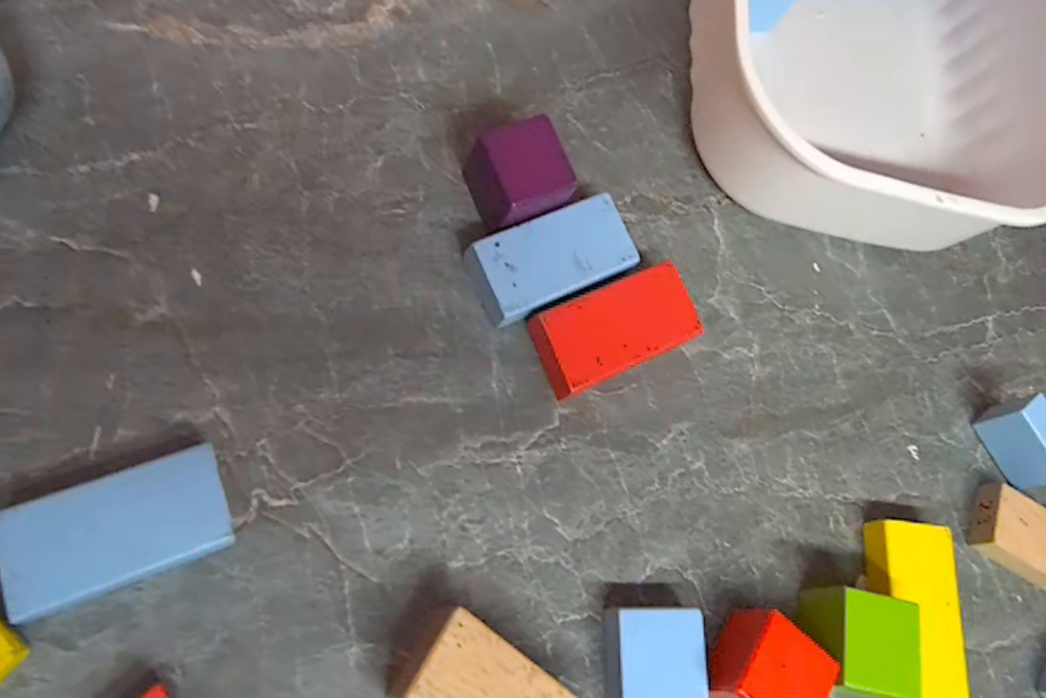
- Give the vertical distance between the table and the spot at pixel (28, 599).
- 1.6 centimetres
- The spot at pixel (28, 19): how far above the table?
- 0.0 centimetres
